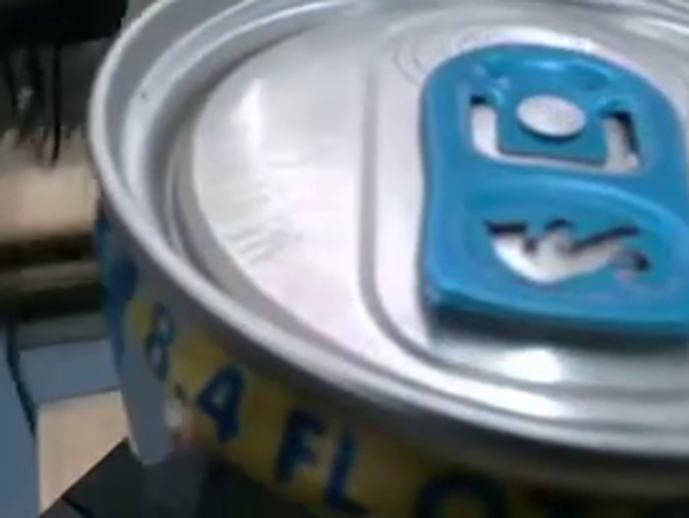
The distance between the lens and the surface at column 591, row 13 is eighty-five millimetres.
The surface at column 69, row 271 has a depth from the camera of five hundred thirty-six millimetres.
In camera coordinates, the surface at column 369, row 243 has a depth of sixty-one millimetres.
From the viewpoint of this photo, the surface at column 152, row 99 is sixty-nine millimetres away.
